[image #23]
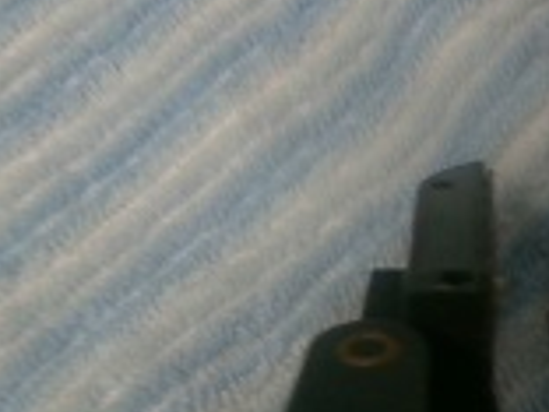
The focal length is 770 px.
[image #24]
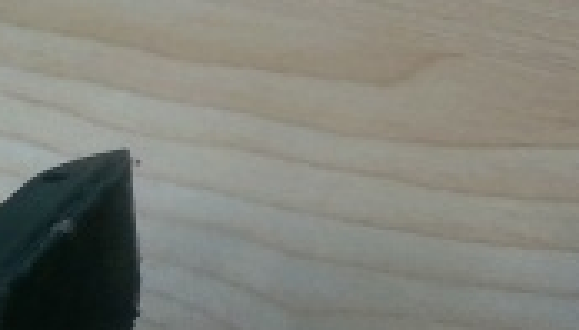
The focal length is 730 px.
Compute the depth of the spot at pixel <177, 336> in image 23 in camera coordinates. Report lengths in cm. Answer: ~11.6 cm
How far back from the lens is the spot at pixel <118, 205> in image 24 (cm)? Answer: ~9.1 cm
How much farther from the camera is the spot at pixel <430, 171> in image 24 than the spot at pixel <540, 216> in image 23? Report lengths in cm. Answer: 4.1 cm
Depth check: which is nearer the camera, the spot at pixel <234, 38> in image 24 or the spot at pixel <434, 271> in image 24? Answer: the spot at pixel <434, 271> in image 24
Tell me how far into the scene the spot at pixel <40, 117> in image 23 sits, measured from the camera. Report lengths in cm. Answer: ~15.2 cm
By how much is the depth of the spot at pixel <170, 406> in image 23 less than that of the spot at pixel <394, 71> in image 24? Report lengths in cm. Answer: 4.7 cm
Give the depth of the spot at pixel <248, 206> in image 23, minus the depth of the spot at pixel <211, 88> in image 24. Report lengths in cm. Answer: -3.0 cm
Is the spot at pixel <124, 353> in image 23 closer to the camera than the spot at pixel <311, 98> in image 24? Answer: yes
